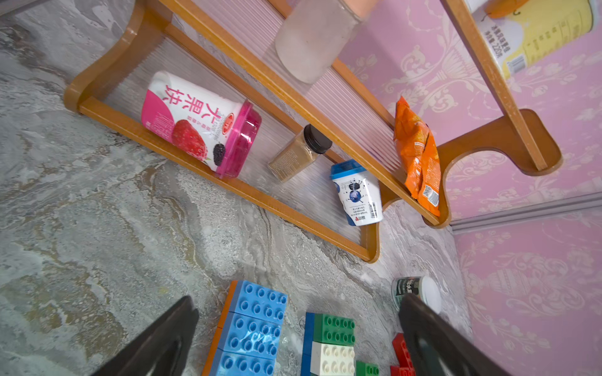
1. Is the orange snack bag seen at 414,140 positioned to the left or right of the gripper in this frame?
right
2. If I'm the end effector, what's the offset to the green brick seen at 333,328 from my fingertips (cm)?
right 4.9, then down 21.5, then forward 11.8
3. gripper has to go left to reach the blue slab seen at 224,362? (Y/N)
Y.
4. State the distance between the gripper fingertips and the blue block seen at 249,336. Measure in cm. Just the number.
17.6
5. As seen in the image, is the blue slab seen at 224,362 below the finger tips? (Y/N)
Y.
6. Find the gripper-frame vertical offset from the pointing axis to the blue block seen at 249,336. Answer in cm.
down 15.2
